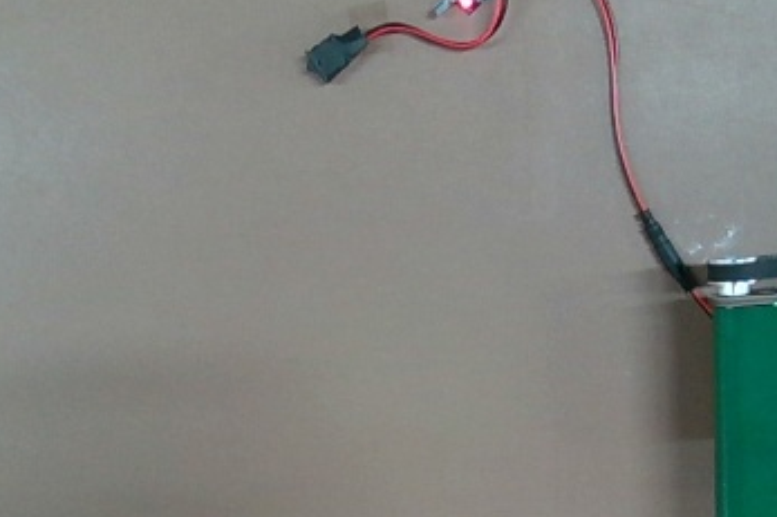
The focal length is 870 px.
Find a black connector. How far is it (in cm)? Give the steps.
Pixel: (336, 50)
Edge pixels: (312, 73), (358, 27)
Apparent size = sqrt((358 - 312)^2 + (73 - 27)^2) = 65 px
True size ≈ 3.9 cm
Distance from the camera = focal length * true size / apparent size = 870 * 3.9 / 65 = 52.2 cm
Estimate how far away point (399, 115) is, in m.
0.54
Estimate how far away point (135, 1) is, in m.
0.53
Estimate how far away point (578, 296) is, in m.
0.57
